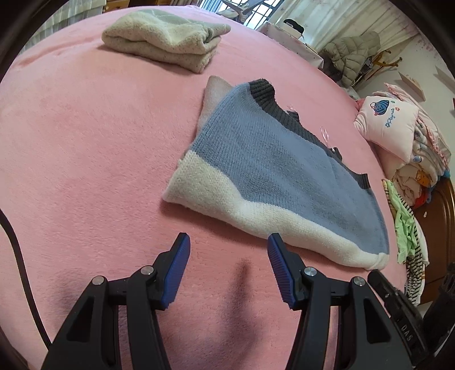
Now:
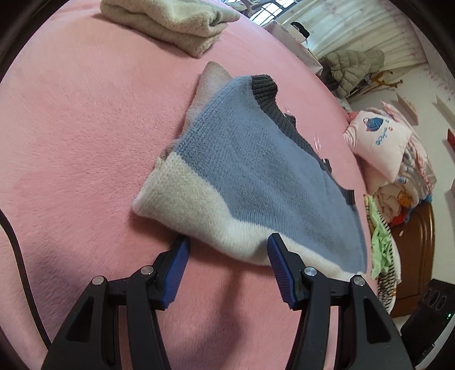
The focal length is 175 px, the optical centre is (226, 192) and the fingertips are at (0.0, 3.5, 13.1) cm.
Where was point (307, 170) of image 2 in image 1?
[313, 158]
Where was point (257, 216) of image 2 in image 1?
[265, 197]
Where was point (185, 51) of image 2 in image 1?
[188, 69]
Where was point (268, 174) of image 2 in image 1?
[273, 163]
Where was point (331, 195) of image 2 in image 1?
[341, 180]
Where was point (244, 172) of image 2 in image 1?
[250, 163]
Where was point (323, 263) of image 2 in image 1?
[336, 239]
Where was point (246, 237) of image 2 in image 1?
[257, 214]
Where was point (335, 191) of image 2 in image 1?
[345, 175]
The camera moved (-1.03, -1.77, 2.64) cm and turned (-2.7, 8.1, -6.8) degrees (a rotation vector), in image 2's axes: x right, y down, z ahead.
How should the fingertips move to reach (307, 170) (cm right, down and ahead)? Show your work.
Same point in image 1: (313, 158)
Lens distortion: too large to triangulate
Estimated depth ~ 21.3 cm
Right of the camera ~ 10.7 cm
Down from the camera ~ -2.9 cm
Offset = (right, down, depth) - fingertips = (10.7, -2.9, 21.3) - (0.0, 3.5, 13.1) = (10.7, -6.4, 8.2) cm
If I closed now, would that point be between the fingertips? no
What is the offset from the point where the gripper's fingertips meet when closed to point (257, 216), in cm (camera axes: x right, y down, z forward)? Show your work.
Same point in image 1: (265, 197)
Lens distortion: small
Without the rotation = (265, 197) rotated by (2.7, -8.1, 6.8) degrees = (239, 192)
Shift in y = 192 - 216 = -24 px
Pixels from centre = 192 - 192 = 0 px
Depth = (focal length * move down - pixels from centre * move ahead) / shift = (175 * (-1.77) - 0 * 2.64) / (-24) = (-309.75 - 0) / (-24) = -309.75 / (-24) = 12.9 cm
Right of the camera = (x - centre x) * depth / focal length = (257 - 226) * 12.9 / 175 = 2.3 cm
Down from the camera = (y - centre y) * depth / focal length = (216 - 192) * 12.9 / 175 = 1.8 cm
Offset = (right, down, depth) - fingertips = (2.3, 1.8, 12.9) - (0.0, 3.5, 13.1) = (2.3, -1.7, -0.2) cm
If I closed now, would that point be between the fingertips? maybe
